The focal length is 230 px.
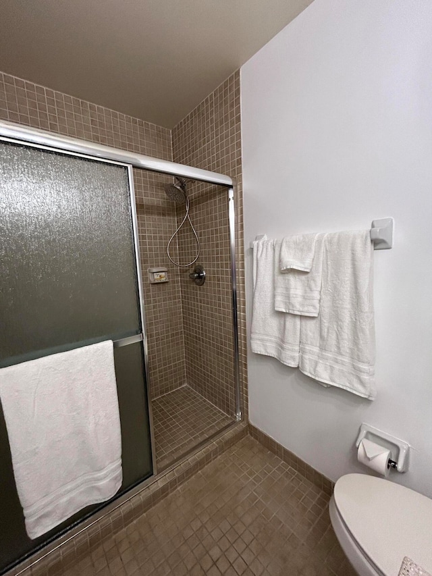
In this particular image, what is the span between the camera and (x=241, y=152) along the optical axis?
1381 millimetres

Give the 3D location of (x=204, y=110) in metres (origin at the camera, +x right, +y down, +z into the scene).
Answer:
(-0.08, -1.20, 1.58)

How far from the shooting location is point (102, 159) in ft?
3.07

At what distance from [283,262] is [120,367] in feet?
2.92

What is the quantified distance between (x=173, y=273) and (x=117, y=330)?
1.08m

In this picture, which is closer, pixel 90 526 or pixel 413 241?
pixel 413 241

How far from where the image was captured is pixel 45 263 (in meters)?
0.85

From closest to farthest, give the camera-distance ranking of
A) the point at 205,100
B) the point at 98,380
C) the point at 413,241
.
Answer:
the point at 413,241 → the point at 98,380 → the point at 205,100

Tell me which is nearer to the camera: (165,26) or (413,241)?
(413,241)

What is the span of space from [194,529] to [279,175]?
1706 millimetres

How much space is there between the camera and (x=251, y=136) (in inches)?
51.3

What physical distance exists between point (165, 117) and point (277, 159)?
1.10m

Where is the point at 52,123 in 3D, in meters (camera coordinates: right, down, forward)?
(-1.03, -1.03, 1.47)

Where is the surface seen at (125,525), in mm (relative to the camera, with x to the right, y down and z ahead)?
(-412, 1087, 1068)

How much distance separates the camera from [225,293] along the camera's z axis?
161 centimetres

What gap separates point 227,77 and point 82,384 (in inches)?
70.6

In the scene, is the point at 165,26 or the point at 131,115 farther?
the point at 131,115

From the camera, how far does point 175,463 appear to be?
129 centimetres

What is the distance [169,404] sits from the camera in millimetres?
1940

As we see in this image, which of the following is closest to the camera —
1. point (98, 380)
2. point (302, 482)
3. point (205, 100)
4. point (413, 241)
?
point (413, 241)

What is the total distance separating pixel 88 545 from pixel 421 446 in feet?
4.48

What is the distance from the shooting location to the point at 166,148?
195cm

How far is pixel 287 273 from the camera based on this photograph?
3.70 feet
